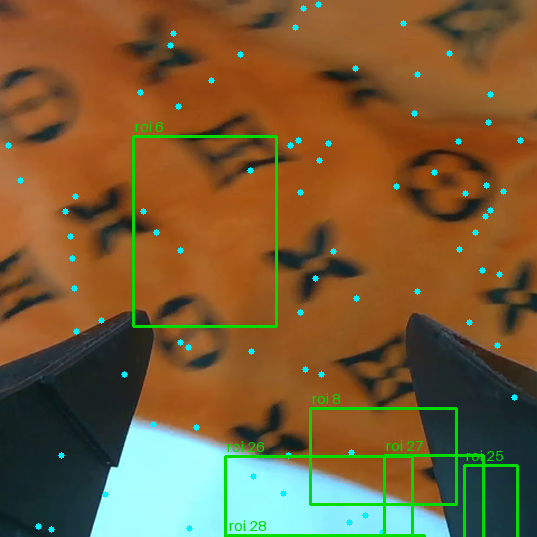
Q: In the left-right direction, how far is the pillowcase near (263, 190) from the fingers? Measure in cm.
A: Left: 1.5 centimetres
